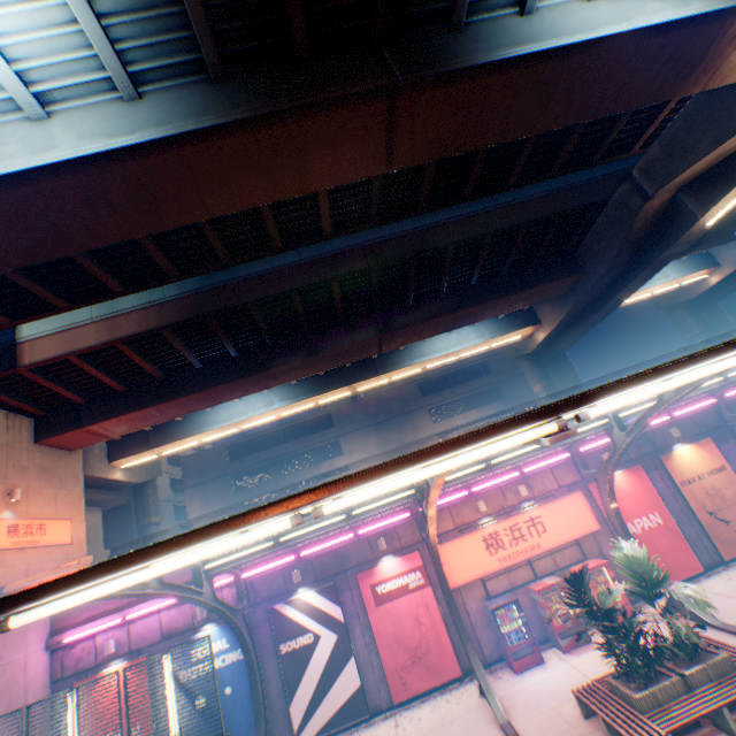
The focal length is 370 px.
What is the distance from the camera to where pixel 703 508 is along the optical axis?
1534 centimetres

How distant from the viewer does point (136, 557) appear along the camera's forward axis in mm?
2623

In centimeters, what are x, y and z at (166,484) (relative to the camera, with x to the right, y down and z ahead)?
(-2123, 1228, 3872)

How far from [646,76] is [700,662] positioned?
14264 mm

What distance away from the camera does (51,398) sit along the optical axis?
16328 mm

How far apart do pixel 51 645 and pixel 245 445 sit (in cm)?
2476

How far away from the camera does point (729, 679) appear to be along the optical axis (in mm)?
8070

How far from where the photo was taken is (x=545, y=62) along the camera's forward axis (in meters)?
8.20

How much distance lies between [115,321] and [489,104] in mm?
14592

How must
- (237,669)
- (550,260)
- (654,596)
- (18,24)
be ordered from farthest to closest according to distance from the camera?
(550,260) > (237,669) > (654,596) > (18,24)

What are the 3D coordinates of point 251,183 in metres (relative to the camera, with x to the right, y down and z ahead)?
(-2.68, -4.23, 8.44)

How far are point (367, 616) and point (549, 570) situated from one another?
7.38 metres

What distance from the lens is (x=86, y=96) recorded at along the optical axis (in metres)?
7.36

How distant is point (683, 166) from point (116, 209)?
707 inches

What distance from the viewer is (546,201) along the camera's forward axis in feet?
54.0

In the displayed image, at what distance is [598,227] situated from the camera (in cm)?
1752

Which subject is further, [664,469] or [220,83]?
[664,469]

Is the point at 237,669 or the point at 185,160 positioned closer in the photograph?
the point at 185,160

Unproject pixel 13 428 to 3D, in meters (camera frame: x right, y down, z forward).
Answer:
(-14.63, 2.49, 15.17)

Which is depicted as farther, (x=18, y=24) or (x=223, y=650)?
(x=223, y=650)

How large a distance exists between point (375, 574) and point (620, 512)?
10461 millimetres

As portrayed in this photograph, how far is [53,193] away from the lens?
724 cm

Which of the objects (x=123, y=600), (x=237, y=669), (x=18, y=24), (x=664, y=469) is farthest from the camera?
(x=664, y=469)
